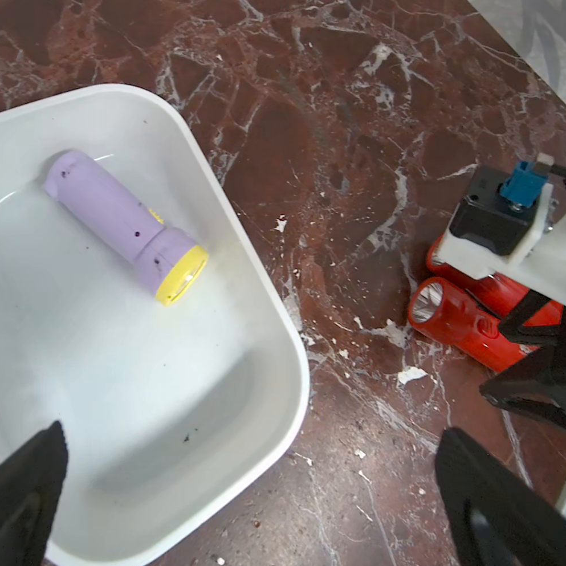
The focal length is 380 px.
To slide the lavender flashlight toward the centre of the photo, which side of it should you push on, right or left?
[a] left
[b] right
[a]
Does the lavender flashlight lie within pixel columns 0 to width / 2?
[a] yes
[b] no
[a]
